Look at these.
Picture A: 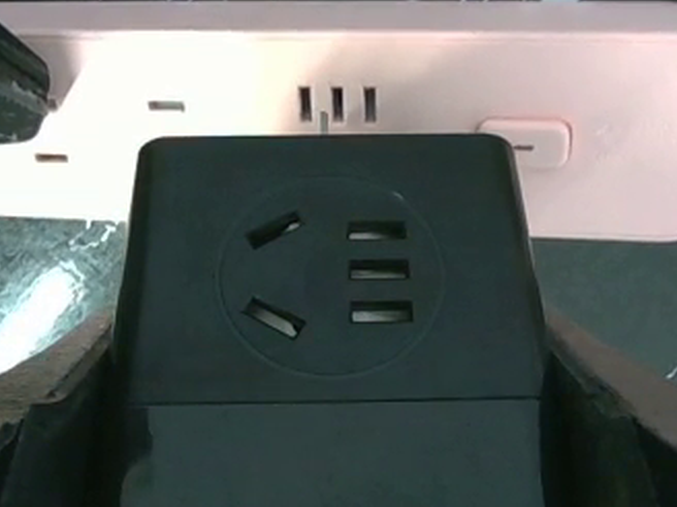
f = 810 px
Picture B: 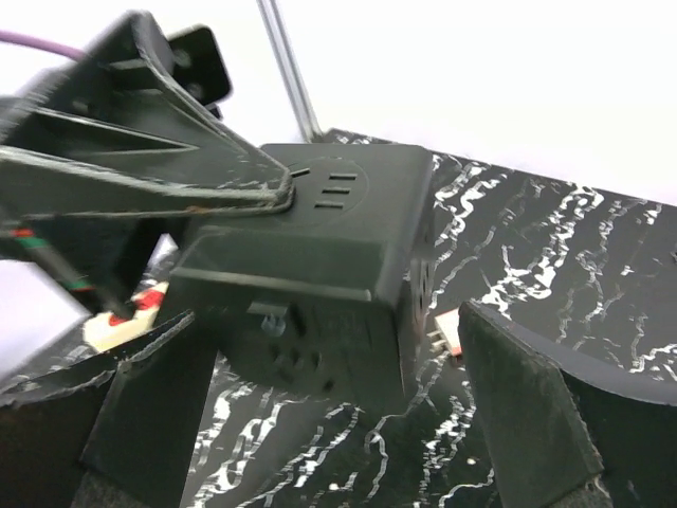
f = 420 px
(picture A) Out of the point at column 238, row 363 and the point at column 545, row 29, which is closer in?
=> Looks like the point at column 238, row 363.
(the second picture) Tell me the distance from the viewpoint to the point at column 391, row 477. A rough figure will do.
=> I'd estimate 372 mm.
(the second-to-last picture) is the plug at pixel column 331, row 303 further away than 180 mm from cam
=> no
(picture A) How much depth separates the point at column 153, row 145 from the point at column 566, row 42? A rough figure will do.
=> The gap is 23 mm.
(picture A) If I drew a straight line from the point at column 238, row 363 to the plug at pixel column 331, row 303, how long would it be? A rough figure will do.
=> Approximately 14 mm.
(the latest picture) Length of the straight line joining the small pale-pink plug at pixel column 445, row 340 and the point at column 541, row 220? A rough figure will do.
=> Around 234 mm.
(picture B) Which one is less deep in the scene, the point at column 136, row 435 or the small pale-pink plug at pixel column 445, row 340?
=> Closer: the point at column 136, row 435
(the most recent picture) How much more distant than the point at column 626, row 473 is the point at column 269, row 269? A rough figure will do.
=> Around 37 mm deeper.
